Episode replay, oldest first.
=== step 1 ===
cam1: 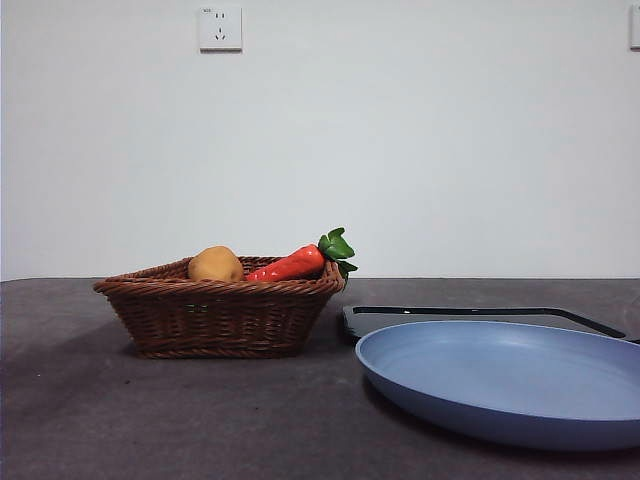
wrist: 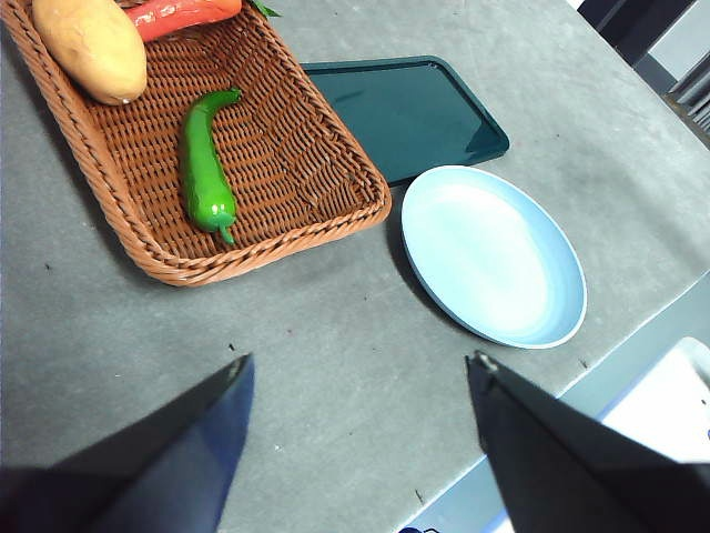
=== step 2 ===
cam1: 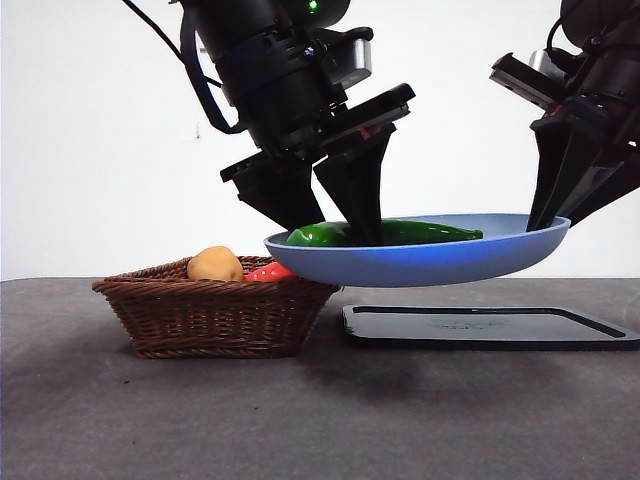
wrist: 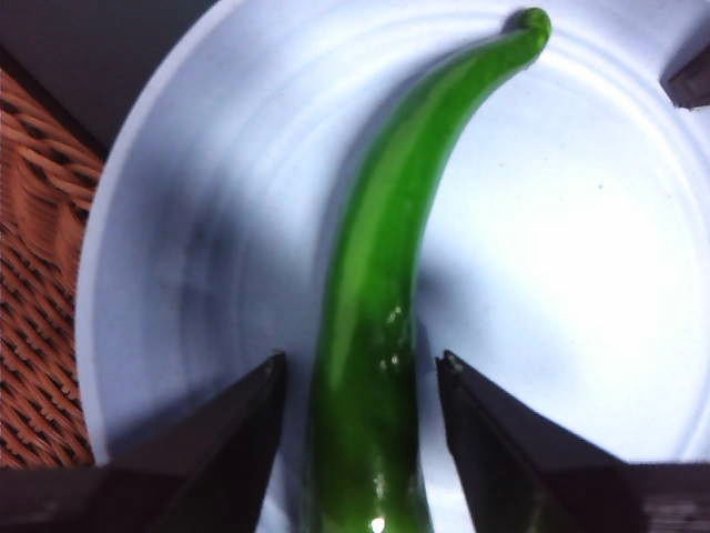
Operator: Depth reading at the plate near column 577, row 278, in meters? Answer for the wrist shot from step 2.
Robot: 0.172 m
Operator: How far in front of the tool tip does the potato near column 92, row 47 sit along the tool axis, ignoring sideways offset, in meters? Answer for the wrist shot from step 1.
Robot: 0.251 m
